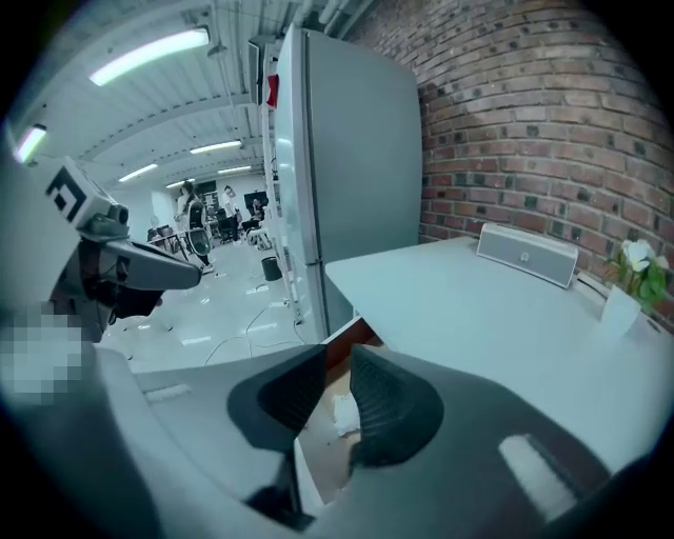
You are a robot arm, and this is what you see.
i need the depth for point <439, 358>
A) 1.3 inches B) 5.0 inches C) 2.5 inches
B
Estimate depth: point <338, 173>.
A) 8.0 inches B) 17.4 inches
B
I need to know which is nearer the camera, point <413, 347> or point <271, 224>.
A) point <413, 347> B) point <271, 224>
A
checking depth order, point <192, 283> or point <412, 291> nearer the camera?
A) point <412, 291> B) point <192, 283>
B
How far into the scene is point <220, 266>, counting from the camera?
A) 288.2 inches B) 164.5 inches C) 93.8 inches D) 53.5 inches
C
